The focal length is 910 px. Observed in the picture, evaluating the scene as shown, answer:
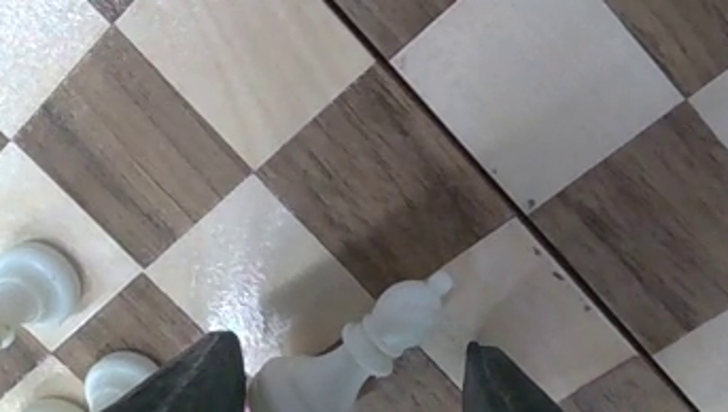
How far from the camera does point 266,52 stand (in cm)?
13.6

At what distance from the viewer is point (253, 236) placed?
150 mm

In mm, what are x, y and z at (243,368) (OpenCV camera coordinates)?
(-19, 26, 147)

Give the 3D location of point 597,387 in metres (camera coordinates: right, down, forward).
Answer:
(0.038, 0.030, 0.147)

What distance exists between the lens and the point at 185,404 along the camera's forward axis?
0.361 feet

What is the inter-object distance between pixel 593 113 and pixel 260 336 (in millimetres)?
69

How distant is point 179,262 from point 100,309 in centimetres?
2.0

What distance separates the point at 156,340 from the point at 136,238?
21 mm

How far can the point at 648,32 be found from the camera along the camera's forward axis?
122 millimetres

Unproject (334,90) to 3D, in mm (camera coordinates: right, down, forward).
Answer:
(-4, -17, 136)

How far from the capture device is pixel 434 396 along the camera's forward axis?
15.5 cm

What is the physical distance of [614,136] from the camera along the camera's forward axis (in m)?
0.129

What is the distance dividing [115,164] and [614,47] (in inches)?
3.17

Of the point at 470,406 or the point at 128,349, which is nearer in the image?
the point at 470,406

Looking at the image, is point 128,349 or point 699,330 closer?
point 699,330

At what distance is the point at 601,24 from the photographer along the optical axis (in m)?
0.123

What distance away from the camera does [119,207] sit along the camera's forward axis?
0.154m

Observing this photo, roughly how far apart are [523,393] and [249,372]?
6.4 centimetres

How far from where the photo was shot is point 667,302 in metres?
0.137

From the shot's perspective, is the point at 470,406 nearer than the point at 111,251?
Yes
